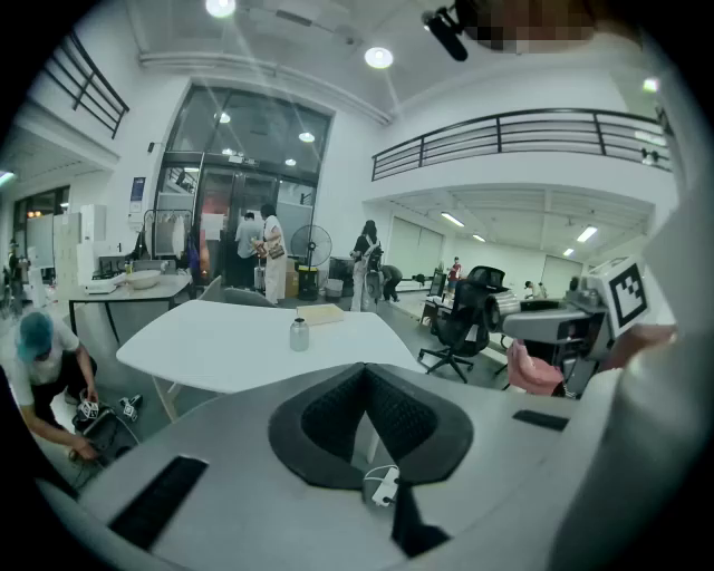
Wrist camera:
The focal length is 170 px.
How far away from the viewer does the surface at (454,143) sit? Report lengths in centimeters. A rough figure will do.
around 223cm

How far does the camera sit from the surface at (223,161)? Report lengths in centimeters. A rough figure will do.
around 274cm

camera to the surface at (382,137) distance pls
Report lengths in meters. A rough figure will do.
around 3.97m

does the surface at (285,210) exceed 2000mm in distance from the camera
yes

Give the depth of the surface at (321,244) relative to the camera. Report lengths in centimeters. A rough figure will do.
around 376cm

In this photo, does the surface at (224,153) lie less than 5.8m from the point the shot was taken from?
yes

